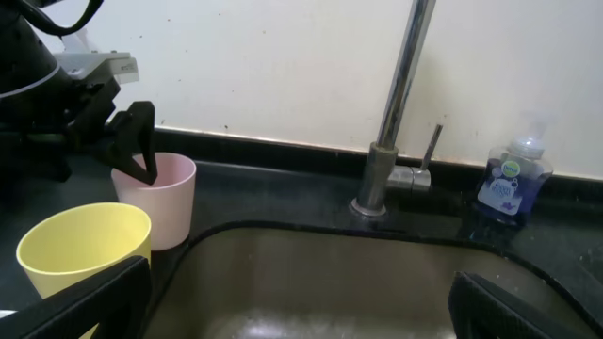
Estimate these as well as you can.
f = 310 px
Q: How far into the scene is the faucet at (396,113), counting from the camera?
A: 39.5 centimeters
Q: Tell me if the blue soap bottle at (513,179) is beyond 30 centimeters from the camera.
A: yes
Q: Under 40 centimeters from the camera, the pink cup at (165,199)?
A: yes
